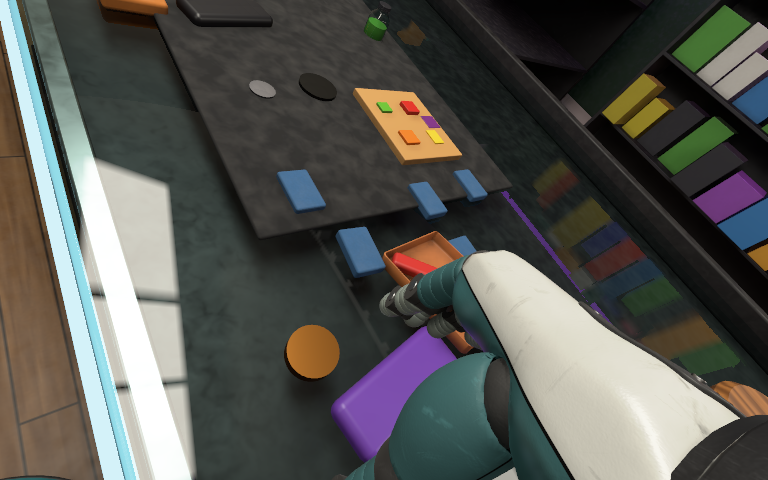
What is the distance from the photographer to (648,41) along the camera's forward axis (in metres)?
3.49

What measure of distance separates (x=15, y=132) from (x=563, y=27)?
4.14 m

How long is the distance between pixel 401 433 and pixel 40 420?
4.572 feet

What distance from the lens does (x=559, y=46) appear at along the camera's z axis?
3496 mm

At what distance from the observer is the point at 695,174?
107.04 inches

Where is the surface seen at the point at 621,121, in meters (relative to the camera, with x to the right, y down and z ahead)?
(2.027, -1.012, 3.082)

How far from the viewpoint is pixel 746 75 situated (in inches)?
98.45

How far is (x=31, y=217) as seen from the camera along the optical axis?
1.29 metres

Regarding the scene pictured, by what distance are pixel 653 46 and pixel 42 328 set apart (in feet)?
15.87

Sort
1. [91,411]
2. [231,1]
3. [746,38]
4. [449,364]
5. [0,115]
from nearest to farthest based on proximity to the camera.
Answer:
[449,364] → [91,411] → [231,1] → [0,115] → [746,38]

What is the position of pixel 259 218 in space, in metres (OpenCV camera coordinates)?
(-0.207, -0.036, 0.600)

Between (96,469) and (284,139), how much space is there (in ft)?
3.49

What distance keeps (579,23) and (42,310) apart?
4.32 metres

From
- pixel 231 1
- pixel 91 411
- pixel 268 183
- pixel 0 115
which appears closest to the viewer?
pixel 91 411

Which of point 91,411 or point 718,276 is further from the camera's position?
point 718,276

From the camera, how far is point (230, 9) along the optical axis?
87.9 cm

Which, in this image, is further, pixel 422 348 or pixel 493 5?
pixel 493 5

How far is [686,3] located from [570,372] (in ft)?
15.31

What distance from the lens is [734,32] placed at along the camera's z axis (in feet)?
8.22

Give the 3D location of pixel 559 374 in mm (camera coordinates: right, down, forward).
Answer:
(37, 28, 76)

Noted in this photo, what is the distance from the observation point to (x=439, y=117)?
1.10 m

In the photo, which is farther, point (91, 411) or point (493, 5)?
point (493, 5)

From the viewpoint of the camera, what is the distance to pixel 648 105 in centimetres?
292.3
